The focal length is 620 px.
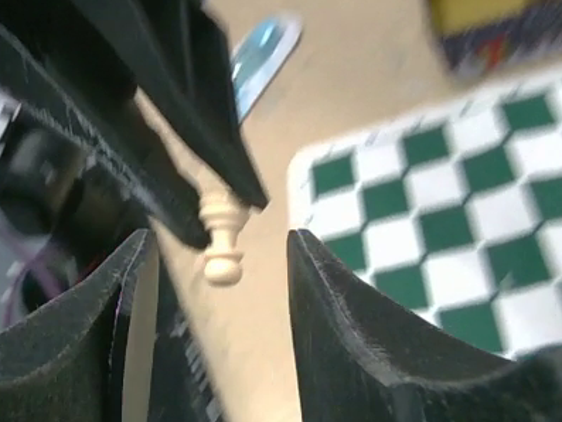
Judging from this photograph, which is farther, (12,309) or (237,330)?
(12,309)

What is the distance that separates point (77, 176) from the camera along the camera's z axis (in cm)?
49.5

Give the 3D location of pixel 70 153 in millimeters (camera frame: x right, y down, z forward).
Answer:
(-170, -46, 480)

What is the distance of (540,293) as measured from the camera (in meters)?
0.377

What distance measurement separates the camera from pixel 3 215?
46.5 cm

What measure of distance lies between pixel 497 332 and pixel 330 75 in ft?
0.915

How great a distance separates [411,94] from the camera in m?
0.506

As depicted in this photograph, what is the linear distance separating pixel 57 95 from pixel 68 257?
0.392 metres

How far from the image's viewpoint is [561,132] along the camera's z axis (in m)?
0.427

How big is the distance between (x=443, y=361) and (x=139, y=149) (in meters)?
0.130

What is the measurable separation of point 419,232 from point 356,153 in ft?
0.311

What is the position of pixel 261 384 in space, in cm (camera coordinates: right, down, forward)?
(-1.5, 11.8, 42.7)

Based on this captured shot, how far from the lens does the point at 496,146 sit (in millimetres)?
443

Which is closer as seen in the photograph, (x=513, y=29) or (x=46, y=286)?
(x=513, y=29)

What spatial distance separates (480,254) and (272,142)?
0.214 metres

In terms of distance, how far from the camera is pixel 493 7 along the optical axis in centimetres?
51.6

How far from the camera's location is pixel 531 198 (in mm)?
411

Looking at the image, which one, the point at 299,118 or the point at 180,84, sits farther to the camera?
the point at 299,118

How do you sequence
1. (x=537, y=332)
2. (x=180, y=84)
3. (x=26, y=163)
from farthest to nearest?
(x=26, y=163), (x=537, y=332), (x=180, y=84)

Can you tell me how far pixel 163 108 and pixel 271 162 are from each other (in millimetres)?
357

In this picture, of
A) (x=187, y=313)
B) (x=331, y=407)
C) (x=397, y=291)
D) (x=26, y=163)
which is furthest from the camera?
(x=187, y=313)

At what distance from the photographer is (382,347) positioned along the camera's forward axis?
8.0 cm

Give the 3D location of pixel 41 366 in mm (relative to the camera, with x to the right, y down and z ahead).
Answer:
(-27, 17, 68)
